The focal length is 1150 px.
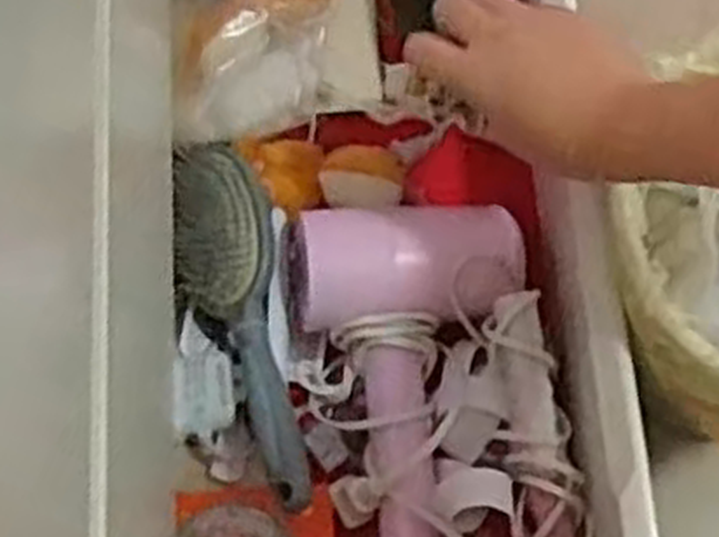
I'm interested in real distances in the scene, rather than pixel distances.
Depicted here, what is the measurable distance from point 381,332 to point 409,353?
0.067ft

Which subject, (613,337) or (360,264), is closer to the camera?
(613,337)

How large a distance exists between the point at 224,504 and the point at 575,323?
221mm

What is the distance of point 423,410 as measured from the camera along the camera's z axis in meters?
0.662

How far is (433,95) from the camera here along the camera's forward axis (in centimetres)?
58.9

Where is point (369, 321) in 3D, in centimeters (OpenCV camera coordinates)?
(0.6, 3.1, 67.4)

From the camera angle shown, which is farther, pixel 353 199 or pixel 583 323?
pixel 353 199

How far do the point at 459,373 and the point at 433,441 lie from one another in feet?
0.139

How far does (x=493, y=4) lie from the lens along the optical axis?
0.567 meters

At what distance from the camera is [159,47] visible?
0.707m

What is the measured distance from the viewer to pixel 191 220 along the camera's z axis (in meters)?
0.681

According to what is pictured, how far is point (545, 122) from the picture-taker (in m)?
0.538

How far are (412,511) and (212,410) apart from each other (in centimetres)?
12.9

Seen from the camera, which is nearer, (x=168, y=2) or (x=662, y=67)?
(x=662, y=67)

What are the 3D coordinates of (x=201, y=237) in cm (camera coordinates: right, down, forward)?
(-9.2, -1.8, 67.9)

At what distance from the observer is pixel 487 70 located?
0.562 metres

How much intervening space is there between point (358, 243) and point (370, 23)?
0.175m

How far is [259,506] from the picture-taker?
2.164 ft

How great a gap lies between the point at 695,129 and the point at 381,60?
1.097 feet

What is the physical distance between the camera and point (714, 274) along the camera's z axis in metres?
0.638

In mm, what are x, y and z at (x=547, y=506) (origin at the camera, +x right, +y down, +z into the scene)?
(106, 134, 653)
